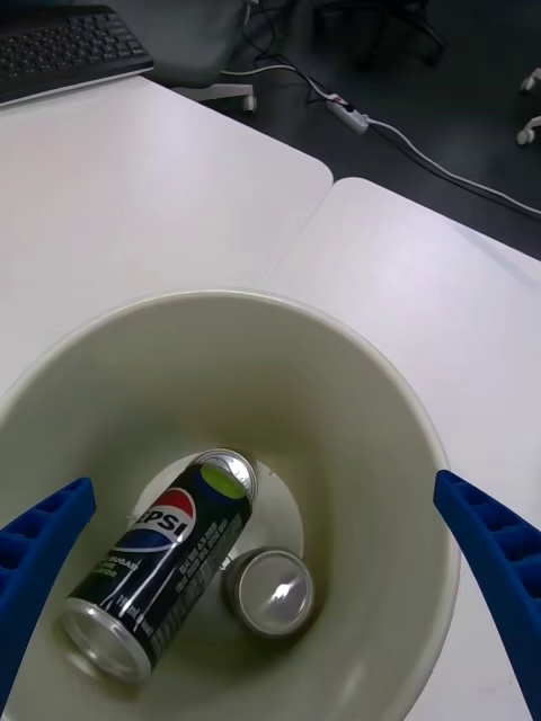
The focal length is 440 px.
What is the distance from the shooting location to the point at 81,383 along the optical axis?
0.743 feet

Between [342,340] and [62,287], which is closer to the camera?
[342,340]

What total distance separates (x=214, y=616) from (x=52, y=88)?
67.5 cm

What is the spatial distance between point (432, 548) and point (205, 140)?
1.926 feet

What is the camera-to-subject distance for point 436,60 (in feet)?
7.157

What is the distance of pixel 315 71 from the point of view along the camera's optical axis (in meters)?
2.056

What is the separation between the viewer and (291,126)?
6.212 feet

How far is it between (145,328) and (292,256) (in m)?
0.336

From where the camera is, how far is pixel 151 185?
21.98 inches

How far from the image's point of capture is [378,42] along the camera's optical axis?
6.883 ft

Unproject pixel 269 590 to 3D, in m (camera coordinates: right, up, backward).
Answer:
(0.001, -0.142, -0.274)

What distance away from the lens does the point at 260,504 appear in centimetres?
37.6

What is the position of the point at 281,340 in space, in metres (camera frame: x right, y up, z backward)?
(0.007, 0.012, -0.248)

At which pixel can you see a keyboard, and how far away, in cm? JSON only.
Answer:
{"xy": [69, 46], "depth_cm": 63.2}

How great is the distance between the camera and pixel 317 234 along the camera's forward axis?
1.809 feet

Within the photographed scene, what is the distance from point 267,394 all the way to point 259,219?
1.069 feet

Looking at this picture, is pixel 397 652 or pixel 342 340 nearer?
pixel 397 652

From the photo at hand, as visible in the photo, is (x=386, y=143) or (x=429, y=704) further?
(x=386, y=143)

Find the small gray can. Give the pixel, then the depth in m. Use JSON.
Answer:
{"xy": [267, 590], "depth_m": 0.274}

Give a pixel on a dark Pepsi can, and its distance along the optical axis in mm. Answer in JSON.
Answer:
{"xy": [163, 568], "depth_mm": 230}
